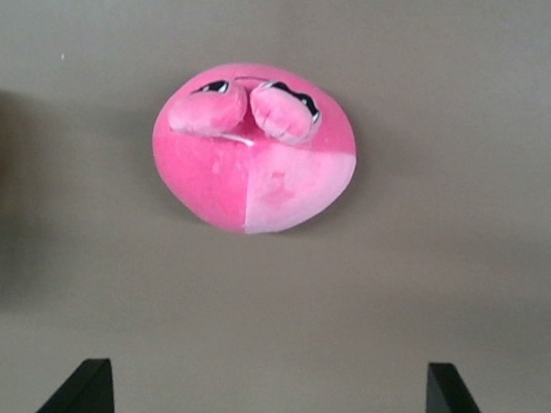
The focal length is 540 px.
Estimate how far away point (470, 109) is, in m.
0.558
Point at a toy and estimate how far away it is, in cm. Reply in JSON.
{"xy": [254, 145], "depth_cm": 42.6}
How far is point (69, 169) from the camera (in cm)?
57.9
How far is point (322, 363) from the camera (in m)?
0.611
